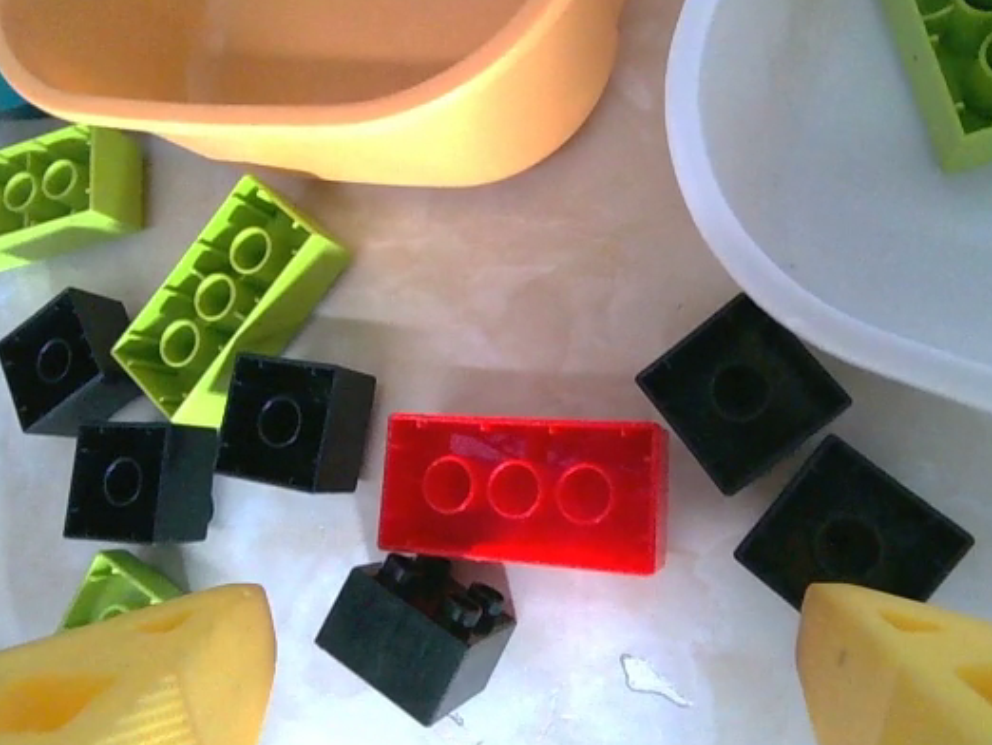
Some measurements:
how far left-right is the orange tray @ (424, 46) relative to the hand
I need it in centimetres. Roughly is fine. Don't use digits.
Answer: Three centimetres left
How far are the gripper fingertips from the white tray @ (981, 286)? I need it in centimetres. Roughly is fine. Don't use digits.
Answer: Thirteen centimetres
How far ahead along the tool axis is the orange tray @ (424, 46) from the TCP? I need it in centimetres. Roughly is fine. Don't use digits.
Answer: Seventeen centimetres
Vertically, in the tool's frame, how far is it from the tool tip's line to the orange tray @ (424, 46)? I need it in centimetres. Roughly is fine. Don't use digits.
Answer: Six centimetres up
